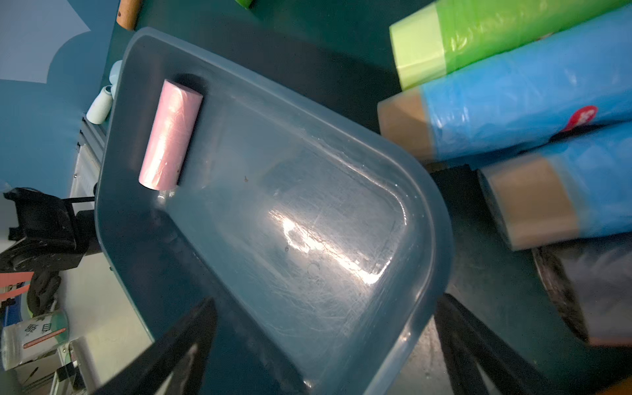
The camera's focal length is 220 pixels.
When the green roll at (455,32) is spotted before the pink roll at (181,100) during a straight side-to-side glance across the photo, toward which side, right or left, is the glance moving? left
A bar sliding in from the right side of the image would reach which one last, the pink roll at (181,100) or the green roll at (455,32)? the pink roll
